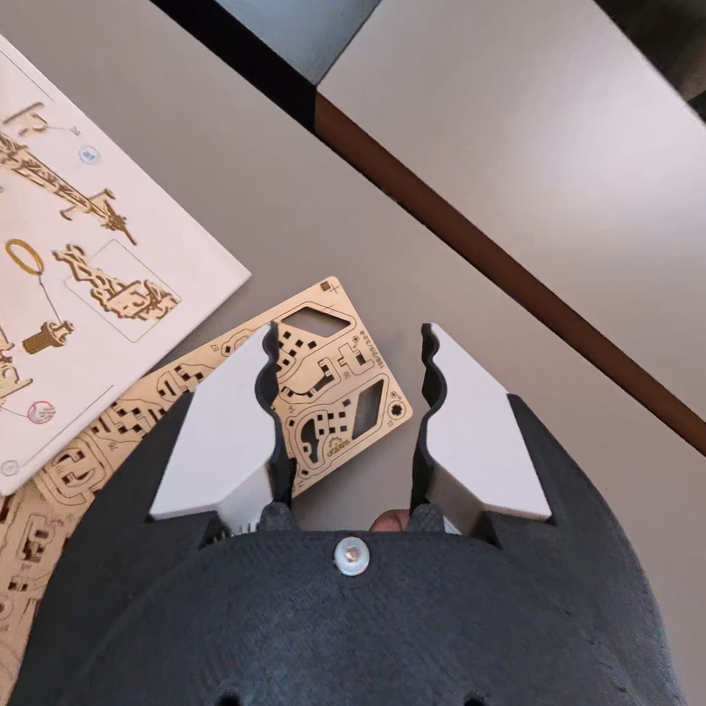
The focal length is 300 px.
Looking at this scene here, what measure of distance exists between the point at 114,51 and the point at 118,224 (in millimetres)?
81

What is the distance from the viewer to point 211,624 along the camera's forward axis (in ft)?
0.140

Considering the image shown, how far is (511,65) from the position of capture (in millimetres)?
176

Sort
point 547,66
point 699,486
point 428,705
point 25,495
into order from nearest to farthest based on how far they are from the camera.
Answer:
1. point 428,705
2. point 25,495
3. point 547,66
4. point 699,486

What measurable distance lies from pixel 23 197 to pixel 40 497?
141 mm

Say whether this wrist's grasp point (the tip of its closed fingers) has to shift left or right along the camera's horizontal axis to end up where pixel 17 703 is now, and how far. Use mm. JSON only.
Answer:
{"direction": "left", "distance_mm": 43}

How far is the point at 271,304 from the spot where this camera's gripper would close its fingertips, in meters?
0.044

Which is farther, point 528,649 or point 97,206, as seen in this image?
point 97,206

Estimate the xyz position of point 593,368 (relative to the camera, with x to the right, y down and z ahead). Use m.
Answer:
(0.157, 0.010, 0.193)

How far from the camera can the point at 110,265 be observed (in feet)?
0.472

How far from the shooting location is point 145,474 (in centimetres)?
6.6

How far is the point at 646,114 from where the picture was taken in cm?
19.2

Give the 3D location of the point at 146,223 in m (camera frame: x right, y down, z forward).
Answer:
(-0.102, -0.064, 0.146)

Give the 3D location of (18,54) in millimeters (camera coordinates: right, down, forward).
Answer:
(-152, -136, 135)

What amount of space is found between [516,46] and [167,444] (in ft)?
0.884

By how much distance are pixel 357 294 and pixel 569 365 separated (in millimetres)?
145

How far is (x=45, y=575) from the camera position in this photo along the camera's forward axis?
138mm

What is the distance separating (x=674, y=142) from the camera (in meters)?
0.197

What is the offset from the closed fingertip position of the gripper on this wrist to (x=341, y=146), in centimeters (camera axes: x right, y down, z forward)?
(-0.5, -10.6, 1.9)

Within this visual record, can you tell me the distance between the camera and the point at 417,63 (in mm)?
167

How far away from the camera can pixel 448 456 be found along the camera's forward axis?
7.3cm

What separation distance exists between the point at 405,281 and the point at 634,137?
0.599 ft

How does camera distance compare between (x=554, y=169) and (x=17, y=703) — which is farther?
(x=554, y=169)

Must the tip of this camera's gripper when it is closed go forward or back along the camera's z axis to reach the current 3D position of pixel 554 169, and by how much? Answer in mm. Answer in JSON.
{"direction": "forward", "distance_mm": 30}

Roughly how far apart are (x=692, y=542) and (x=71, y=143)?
17.66 inches

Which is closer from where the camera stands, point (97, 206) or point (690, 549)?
point (97, 206)

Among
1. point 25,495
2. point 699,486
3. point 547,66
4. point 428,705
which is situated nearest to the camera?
point 428,705
